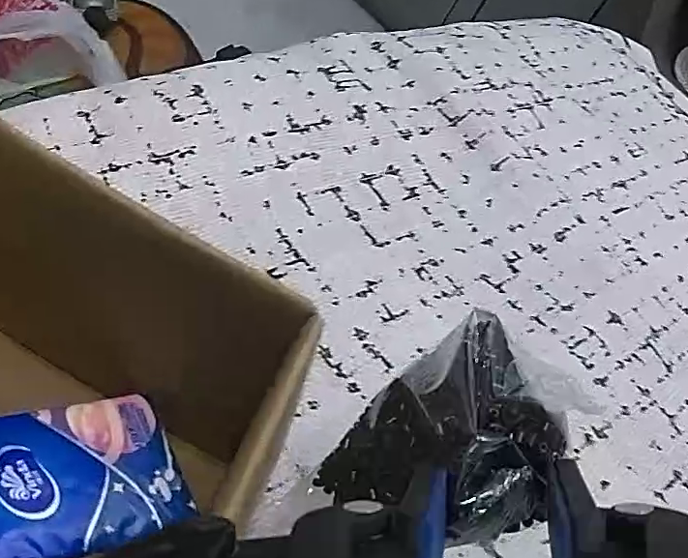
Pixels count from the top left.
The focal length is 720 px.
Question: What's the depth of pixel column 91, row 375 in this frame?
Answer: 24.0 cm

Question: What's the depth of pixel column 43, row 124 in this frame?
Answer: 31.3 cm

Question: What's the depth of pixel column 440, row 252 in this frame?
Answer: 36.4 cm

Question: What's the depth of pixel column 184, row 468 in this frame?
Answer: 23.7 cm

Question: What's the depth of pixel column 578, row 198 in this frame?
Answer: 44.3 cm

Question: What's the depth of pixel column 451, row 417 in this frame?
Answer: 14.6 cm

